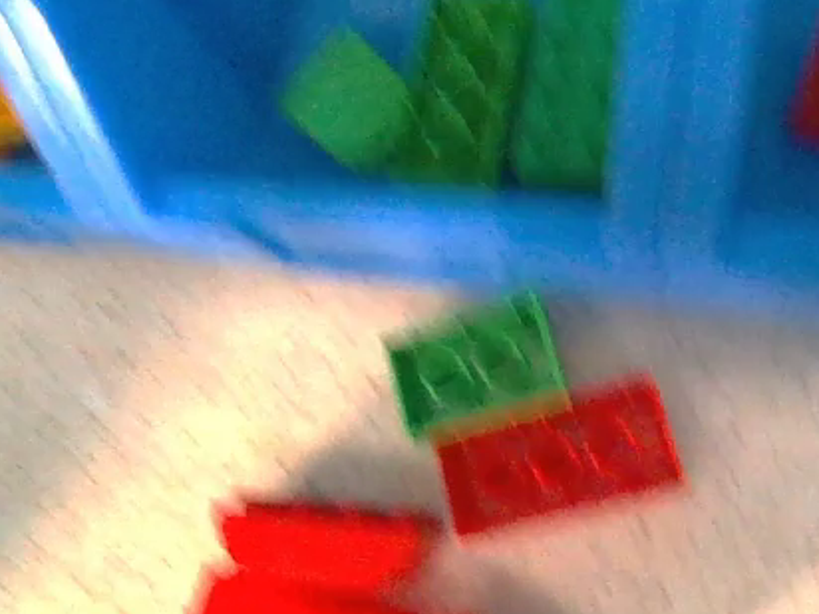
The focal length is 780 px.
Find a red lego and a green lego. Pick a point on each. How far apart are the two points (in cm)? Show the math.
Red lego: at (601, 450), depth: about 21.2 cm
Green lego: at (348, 100), depth: about 23.9 cm
Offset in the image plane: about 12.8 cm
Depth offset = 23.9 - 21.2 = 2.7 cm
Total distance = sqrt(offset in the image plane^2 + depth offset^2) = sqrt(12.8^2 + 2.7^2) = 13.1 cm
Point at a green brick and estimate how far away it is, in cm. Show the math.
Location: (486, 364)
Opposite edges: (397, 396), (554, 344)
Size in pixels = sqrt((554 - 397)^2 + (396 - 344)^2) = 165 px
Physical size: about 4.7 cm
Depth = focal length * physical size / size in pixels = 780 * 4.7 / 165 = 22.2 cm
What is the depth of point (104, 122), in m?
0.199
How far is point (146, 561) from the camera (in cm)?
26.9
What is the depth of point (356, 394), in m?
0.256
